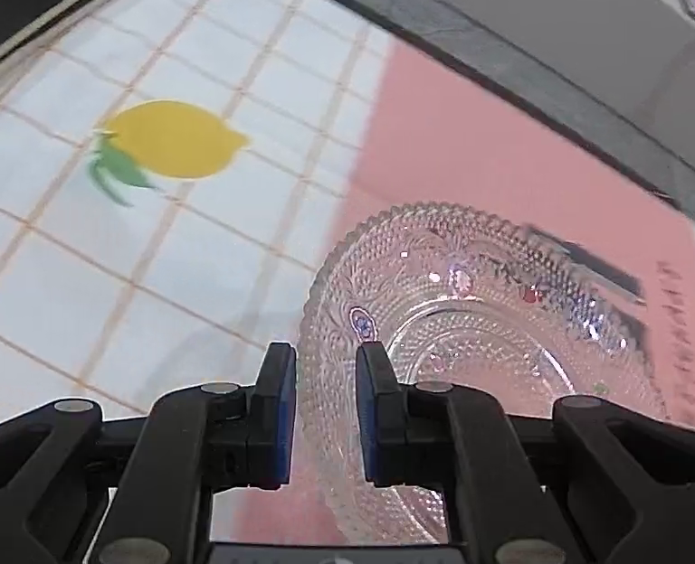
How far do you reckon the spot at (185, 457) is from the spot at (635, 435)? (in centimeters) Approximately 6.3 centimeters.
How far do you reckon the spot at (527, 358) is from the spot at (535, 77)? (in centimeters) Approximately 137.4 centimeters.
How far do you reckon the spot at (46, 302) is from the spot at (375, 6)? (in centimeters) Approximately 120.5 centimeters.
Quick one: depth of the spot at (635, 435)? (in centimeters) Approximately 9.2 centimeters.
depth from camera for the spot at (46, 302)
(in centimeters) Approximately 24.5 centimeters.
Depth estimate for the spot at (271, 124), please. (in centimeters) Approximately 35.4 centimeters.
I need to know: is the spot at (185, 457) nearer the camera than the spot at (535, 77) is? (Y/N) Y.
